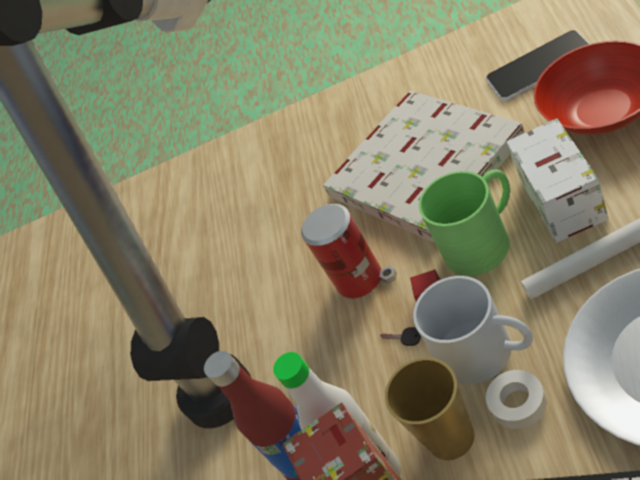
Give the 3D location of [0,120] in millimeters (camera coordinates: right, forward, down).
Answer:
(-1453, 3963, -544)

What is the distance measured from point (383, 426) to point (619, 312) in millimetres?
293

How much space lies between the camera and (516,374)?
951 millimetres

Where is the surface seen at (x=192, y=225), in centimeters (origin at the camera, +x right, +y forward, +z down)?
(-20.2, 137.8, -2.3)

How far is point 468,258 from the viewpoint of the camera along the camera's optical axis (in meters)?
1.06

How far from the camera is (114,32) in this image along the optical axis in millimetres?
4057

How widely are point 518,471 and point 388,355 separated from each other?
225 mm

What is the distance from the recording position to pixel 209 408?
3.535 feet

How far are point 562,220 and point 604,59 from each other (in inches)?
11.41

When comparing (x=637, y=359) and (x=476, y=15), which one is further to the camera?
(x=476, y=15)

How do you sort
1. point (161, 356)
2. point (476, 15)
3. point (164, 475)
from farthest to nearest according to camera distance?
point (476, 15), point (164, 475), point (161, 356)

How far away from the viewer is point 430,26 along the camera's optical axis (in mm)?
3074

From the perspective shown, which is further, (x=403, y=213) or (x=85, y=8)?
(x=403, y=213)

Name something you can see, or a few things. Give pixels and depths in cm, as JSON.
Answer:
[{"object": "box", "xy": [558, 180], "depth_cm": 102.7}, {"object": "mug", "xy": [459, 317], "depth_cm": 103.4}]

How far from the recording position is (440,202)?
109.7cm

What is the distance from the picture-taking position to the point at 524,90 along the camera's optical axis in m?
1.25

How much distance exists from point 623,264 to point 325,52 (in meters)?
2.37

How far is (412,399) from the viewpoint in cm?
93.7
